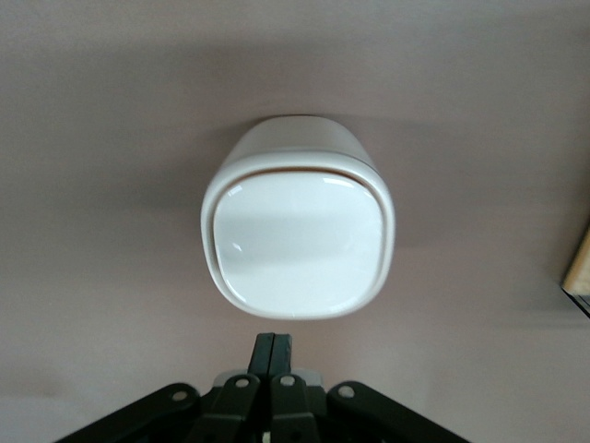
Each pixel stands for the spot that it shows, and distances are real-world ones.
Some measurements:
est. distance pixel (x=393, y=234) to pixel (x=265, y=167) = 10.0 centimetres
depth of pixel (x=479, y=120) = 33.1 centimetres
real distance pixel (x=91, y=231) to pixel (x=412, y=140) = 36.1 centimetres
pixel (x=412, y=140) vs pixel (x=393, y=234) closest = pixel (x=393, y=234)
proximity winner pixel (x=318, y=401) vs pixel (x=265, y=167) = pixel (x=318, y=401)
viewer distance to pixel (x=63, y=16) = 29.6 centimetres
